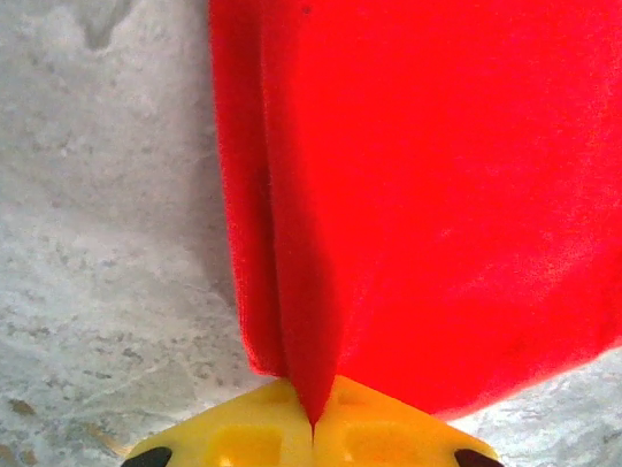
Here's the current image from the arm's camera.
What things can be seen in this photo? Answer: A piece of red fabric, yellow gripper fingers and a mottled grey surface.
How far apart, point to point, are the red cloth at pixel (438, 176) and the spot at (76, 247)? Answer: ~81 mm.
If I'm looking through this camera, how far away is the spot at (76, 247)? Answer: ~74 mm.
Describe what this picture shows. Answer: Two yellow gripper fingers pinch the edge of a folded red cloth above a mottled grey surface.
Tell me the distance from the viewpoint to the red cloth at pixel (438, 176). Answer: ~111 mm.
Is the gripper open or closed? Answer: Closed, pinching the fabric
